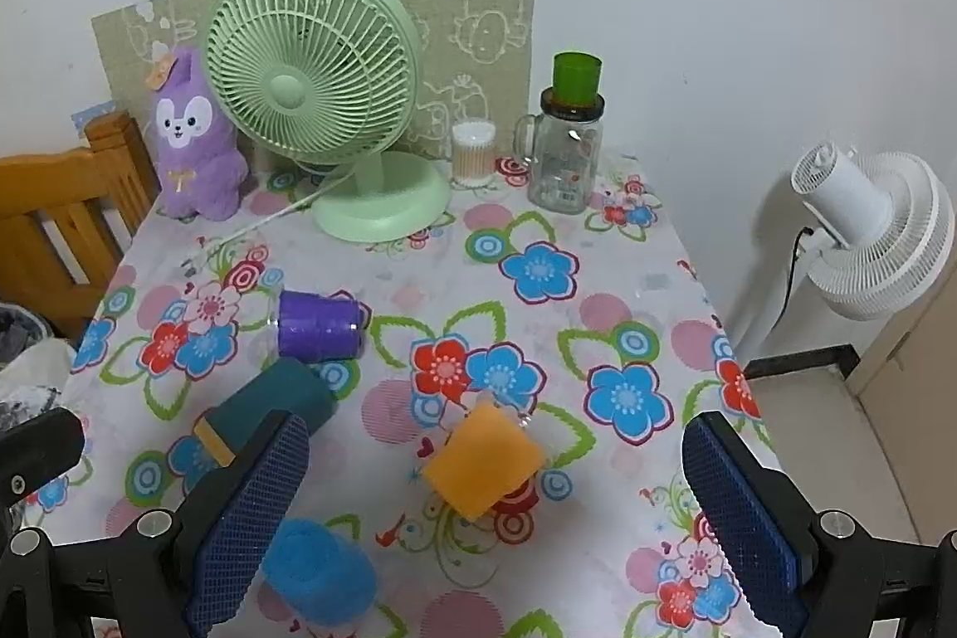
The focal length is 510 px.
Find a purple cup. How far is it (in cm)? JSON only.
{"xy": [315, 329], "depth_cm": 41.4}
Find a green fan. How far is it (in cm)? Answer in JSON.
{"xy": [311, 52], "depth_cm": 36.5}
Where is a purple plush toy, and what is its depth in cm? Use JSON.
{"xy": [200, 164], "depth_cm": 54.7}
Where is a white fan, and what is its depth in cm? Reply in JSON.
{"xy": [882, 209], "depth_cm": 59.5}
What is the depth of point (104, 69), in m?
0.515
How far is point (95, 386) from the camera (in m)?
0.408
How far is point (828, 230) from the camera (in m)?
0.654
